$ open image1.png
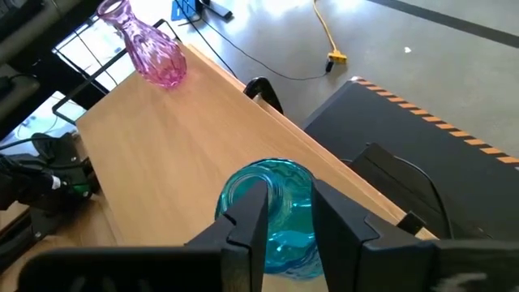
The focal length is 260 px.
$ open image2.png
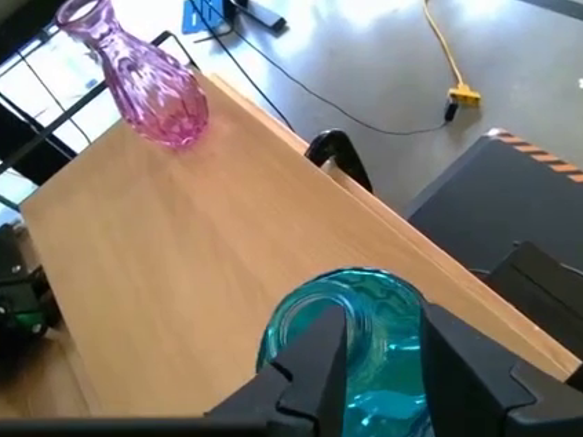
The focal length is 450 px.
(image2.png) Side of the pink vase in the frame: left.
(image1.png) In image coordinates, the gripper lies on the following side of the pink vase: right.
